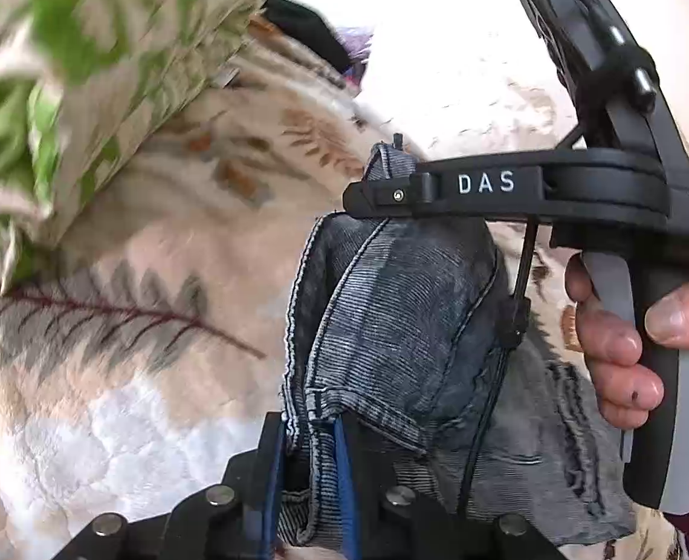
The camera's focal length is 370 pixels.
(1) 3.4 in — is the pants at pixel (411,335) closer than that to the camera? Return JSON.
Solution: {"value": false}
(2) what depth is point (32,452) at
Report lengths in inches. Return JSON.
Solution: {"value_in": 3.6}
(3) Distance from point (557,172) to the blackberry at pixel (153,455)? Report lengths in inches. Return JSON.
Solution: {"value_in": null}
